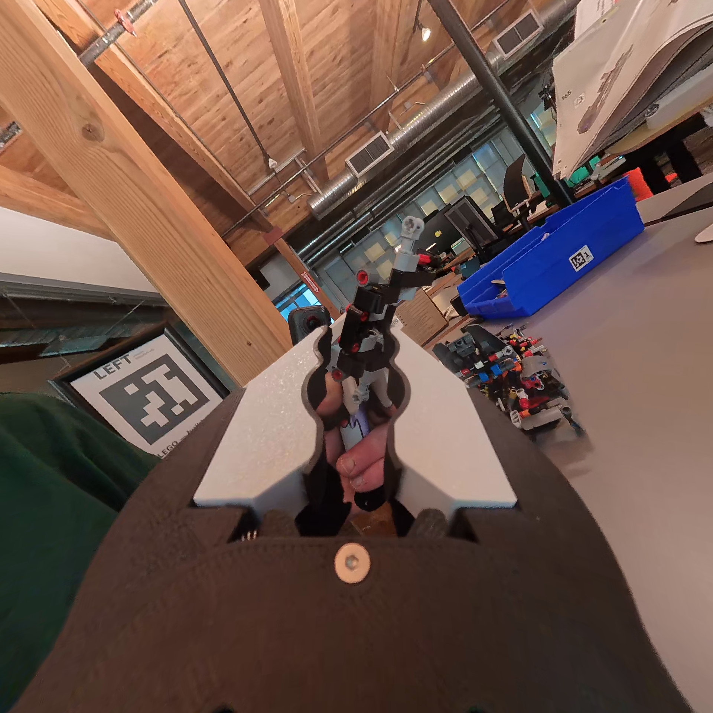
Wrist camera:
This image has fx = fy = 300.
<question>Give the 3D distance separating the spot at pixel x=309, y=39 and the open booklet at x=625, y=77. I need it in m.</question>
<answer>4.005 m</answer>
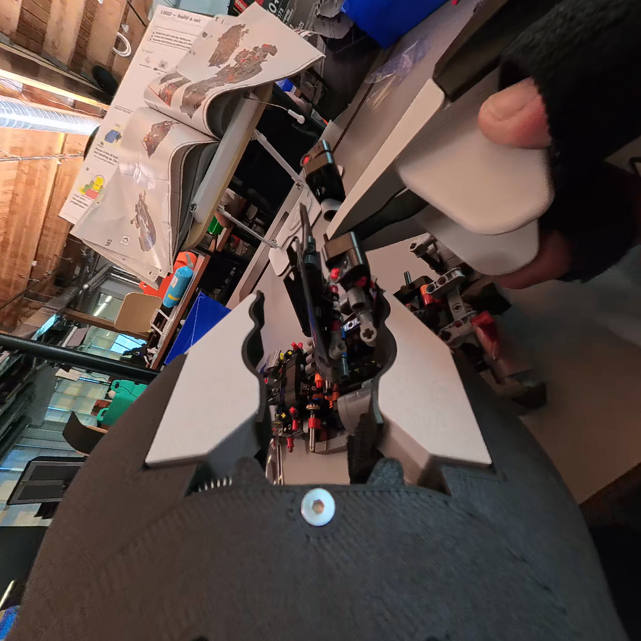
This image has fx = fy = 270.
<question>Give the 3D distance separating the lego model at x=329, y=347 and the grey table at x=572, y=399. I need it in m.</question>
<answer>0.115 m</answer>
